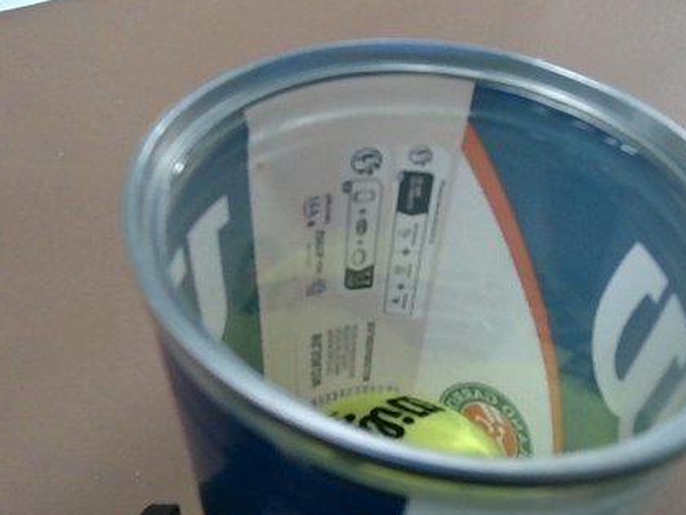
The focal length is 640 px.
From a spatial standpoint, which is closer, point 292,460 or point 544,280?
point 292,460

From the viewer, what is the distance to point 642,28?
0.635 metres

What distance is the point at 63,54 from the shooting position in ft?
1.624

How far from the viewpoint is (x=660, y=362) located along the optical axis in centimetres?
9.8

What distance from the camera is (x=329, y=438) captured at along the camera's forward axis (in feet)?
0.209

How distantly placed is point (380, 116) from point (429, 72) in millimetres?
11

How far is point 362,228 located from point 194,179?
0.040 metres

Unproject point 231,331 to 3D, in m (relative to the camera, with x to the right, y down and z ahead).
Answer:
(-0.021, 0.014, 0.124)

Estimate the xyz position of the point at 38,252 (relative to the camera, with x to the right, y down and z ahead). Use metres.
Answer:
(-0.158, -0.002, 0.349)

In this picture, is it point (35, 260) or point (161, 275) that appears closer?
point (161, 275)

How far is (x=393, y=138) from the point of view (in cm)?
11.2

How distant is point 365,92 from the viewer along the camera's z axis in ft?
0.347

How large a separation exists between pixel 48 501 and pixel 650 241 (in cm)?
24.7

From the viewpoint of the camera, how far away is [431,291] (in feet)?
0.448

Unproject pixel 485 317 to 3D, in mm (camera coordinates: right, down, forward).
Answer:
(31, 13, 134)

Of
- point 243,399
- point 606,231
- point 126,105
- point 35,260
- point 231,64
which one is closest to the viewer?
point 243,399

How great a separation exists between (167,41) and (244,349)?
0.449 metres

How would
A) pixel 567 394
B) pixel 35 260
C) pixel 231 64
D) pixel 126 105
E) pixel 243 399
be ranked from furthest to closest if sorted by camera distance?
pixel 231 64 → pixel 126 105 → pixel 35 260 → pixel 567 394 → pixel 243 399

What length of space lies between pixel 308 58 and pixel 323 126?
12mm

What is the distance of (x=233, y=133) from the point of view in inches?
3.95

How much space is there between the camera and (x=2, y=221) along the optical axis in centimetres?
36.4

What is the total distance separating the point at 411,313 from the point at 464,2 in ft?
1.861
